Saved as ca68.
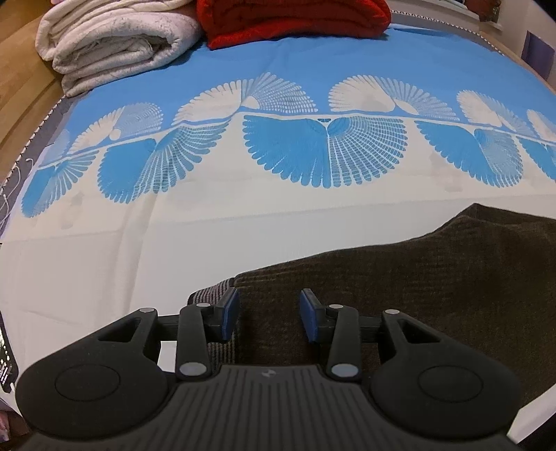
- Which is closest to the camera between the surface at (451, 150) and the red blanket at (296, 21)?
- The surface at (451, 150)
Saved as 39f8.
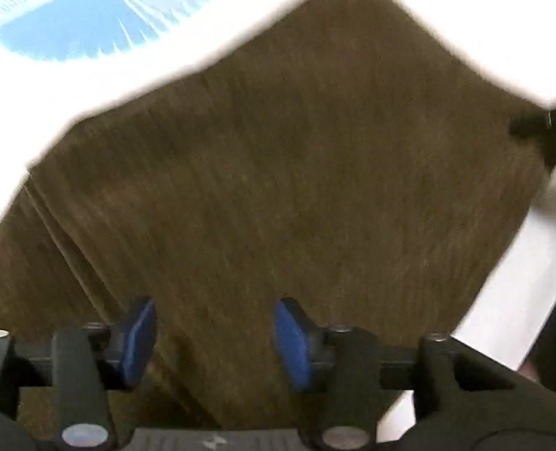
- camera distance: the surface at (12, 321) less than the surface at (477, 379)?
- No
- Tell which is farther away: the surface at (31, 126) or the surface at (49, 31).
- The surface at (49, 31)
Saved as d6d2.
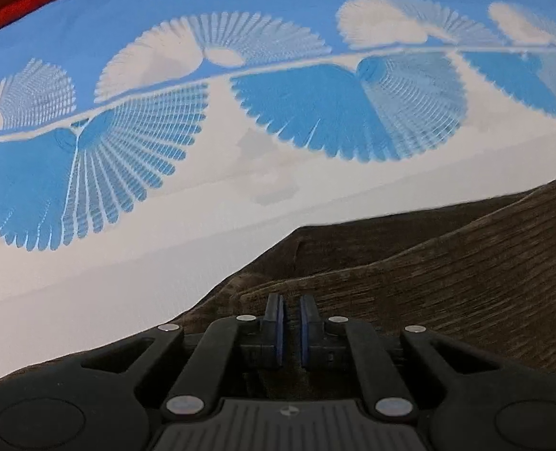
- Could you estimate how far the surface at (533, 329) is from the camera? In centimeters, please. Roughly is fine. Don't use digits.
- Seventeen centimetres
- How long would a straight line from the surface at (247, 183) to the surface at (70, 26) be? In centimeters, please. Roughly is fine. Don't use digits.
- Forty-six centimetres
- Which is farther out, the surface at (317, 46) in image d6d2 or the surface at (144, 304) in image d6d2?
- The surface at (317, 46) in image d6d2
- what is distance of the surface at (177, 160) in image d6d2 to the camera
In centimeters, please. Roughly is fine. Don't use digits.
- Thirty centimetres
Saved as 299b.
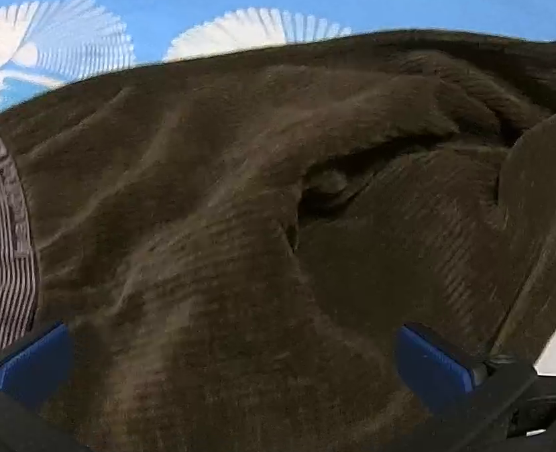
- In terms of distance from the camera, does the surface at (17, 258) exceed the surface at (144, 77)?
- No
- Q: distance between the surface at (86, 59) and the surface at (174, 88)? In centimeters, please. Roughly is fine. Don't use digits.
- Eleven centimetres
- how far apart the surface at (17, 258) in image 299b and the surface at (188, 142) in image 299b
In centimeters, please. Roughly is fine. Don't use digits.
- Sixteen centimetres
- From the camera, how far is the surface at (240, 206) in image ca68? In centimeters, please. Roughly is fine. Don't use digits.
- Thirty-three centimetres
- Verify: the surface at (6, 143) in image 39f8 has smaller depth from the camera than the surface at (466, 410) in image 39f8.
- No
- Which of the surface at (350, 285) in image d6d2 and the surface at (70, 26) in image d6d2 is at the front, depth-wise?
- The surface at (350, 285) in image d6d2
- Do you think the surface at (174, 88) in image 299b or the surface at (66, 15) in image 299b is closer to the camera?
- The surface at (174, 88) in image 299b
